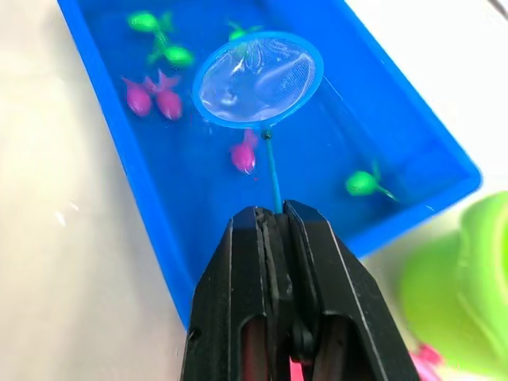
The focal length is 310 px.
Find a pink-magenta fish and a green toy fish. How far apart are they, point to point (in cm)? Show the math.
Pink-magenta fish: pixel (138, 98), depth ≈ 22.4 cm
Green toy fish: pixel (362, 184), depth ≈ 22.6 cm
Difference across the image ≈ 17.4 cm
Depth difference = 22.6 - 22.4 = 0.2 cm
Distance = √(difference across the image² + depth difference²) = √(17.4² + 0.2²) = 17.4 cm
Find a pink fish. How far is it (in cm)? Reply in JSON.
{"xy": [168, 101], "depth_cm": 22.6}
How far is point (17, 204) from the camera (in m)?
0.20
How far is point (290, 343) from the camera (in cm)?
6.2
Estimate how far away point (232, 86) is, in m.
0.19
